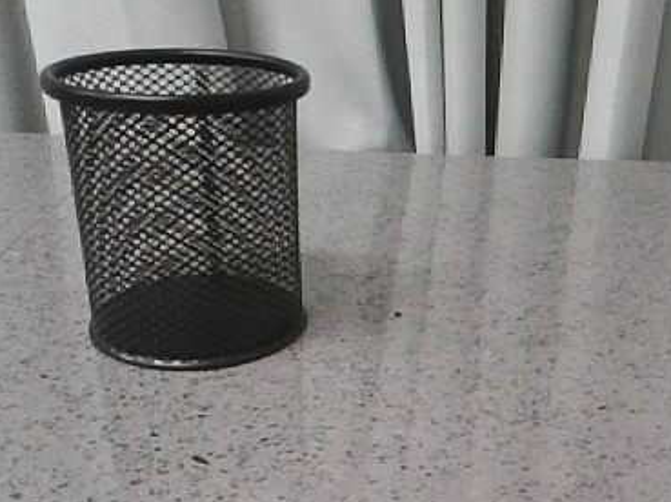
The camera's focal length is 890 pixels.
From the viewpoint of this photo, the bucket at (x=191, y=204) is 11.5 in away.
The span of the bucket at (x=191, y=204) from edge to edge is 2.9 in.
